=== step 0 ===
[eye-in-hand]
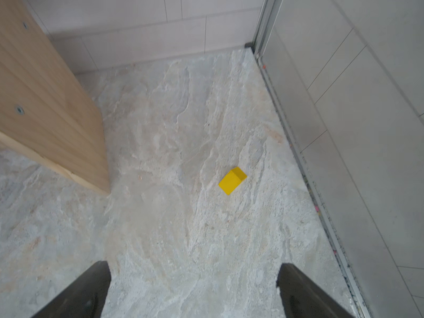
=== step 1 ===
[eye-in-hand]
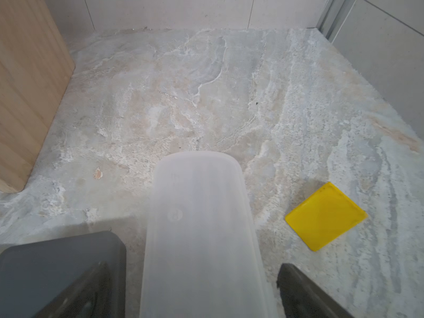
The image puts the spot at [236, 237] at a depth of 139 mm.
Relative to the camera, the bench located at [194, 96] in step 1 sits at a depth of 239 mm.
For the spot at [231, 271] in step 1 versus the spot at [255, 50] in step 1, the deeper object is the spot at [255, 50] in step 1.
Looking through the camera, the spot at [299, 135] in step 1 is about 213 mm away.
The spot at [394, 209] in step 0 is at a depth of 285 mm.
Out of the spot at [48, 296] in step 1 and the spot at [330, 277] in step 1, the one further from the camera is the spot at [330, 277] in step 1.
